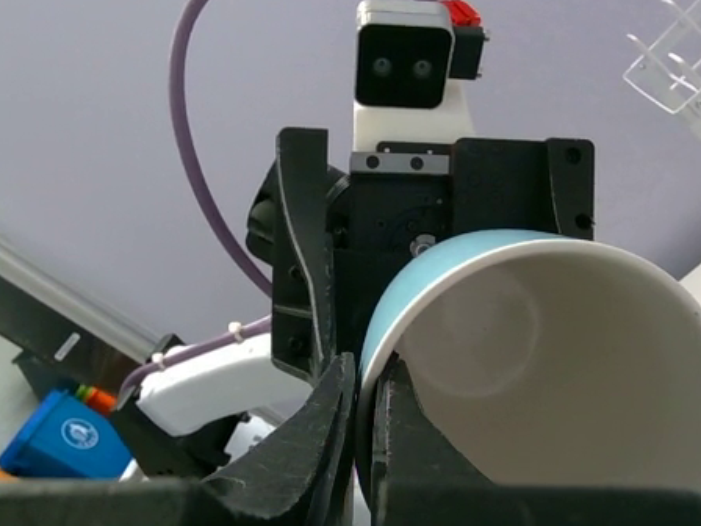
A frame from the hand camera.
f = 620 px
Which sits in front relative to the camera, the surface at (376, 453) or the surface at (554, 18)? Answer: surface at (376, 453)
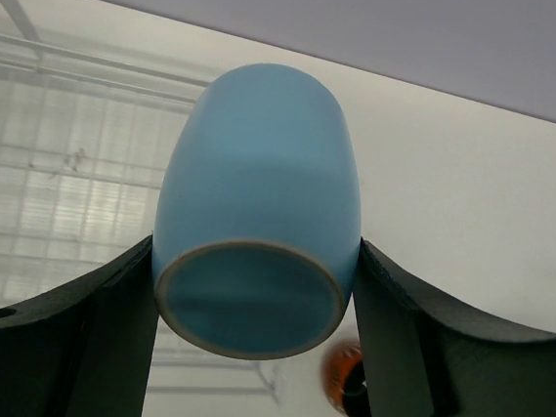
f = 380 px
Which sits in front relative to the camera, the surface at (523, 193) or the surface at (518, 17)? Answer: surface at (518, 17)
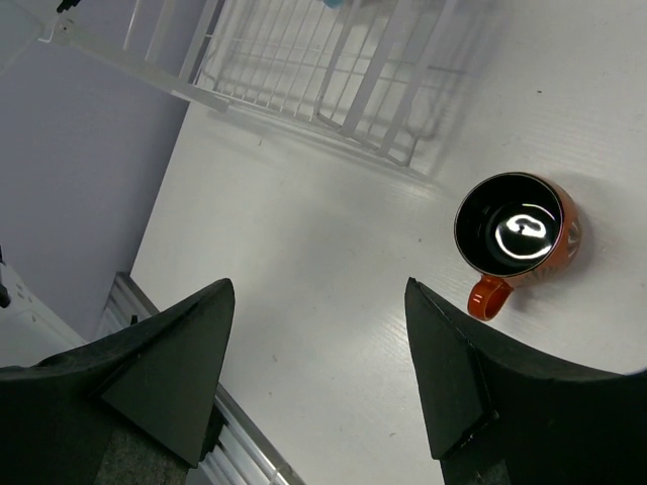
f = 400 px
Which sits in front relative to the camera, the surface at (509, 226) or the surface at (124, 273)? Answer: surface at (509, 226)
